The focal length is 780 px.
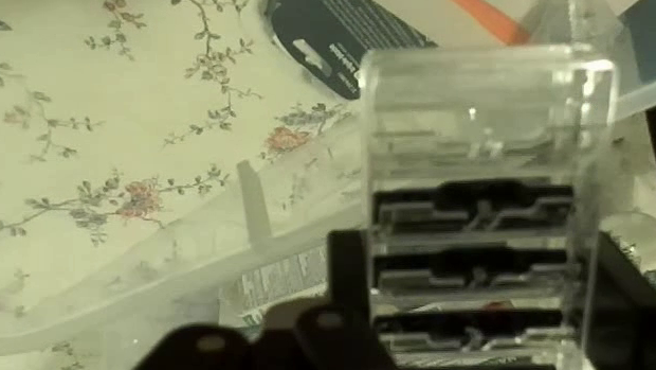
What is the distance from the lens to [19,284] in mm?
598

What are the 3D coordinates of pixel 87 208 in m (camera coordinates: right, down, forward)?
(-0.171, 0.017, 0.553)

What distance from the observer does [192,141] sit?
1.724 feet

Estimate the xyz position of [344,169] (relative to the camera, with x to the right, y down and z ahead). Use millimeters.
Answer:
(12, -12, 581)

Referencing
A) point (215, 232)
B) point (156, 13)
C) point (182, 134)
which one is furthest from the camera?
point (215, 232)

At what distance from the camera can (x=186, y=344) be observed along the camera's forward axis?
11.7 cm

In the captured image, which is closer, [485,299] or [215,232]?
[485,299]

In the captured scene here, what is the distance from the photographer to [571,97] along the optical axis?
14.1 cm

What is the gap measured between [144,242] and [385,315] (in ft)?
1.541

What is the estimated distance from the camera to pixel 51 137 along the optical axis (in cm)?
49.6

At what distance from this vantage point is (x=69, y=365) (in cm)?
68.6

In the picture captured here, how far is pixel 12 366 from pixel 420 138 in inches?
24.54

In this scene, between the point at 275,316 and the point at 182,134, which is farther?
the point at 182,134

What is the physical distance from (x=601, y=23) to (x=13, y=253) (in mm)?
430

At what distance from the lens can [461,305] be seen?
0.501ft

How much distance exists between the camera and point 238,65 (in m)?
0.483

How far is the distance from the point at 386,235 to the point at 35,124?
39.3 centimetres

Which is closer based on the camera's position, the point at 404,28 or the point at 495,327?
the point at 495,327

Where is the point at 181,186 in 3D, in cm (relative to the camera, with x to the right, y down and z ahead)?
(-10.5, 0.1, 55.7)

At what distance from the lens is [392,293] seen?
0.152m

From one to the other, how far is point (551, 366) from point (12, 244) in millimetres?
489

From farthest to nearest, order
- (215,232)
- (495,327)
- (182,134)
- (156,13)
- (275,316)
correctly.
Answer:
(215,232) > (182,134) > (156,13) > (495,327) > (275,316)

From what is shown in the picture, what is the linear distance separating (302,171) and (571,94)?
0.441m
